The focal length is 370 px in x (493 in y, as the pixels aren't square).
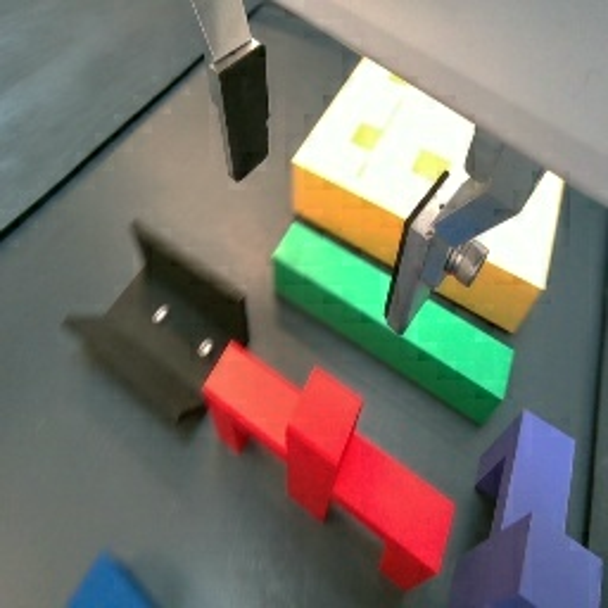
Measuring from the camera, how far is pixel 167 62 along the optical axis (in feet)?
1.623

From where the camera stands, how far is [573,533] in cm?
26.3

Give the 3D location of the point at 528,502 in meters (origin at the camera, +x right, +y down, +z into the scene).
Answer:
(0.130, 0.084, 0.206)

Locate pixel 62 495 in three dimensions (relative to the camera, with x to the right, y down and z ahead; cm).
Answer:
(-17.1, 10.5, 26.7)

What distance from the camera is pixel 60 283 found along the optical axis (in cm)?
35.2

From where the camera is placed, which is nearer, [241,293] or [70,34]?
[241,293]

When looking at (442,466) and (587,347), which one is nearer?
(442,466)

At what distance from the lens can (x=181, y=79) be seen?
51.0 centimetres

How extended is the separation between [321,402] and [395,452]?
0.392ft

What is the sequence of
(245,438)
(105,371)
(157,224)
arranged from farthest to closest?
(157,224) → (105,371) → (245,438)

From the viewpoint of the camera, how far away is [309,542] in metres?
0.257

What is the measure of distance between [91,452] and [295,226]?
216mm

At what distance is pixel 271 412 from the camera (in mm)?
227

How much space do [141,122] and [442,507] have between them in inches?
18.11

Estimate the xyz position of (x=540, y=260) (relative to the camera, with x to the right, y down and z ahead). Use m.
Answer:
(0.200, -0.027, 0.303)

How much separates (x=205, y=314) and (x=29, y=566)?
0.179m

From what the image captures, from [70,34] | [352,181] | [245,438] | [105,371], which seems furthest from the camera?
[70,34]

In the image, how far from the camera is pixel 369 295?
12.04 inches

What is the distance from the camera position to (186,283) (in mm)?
320

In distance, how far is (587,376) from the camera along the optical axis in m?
0.317

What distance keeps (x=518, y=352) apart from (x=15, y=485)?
16.27 inches

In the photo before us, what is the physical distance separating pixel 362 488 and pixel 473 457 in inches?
4.97

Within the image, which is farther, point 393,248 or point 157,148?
point 157,148
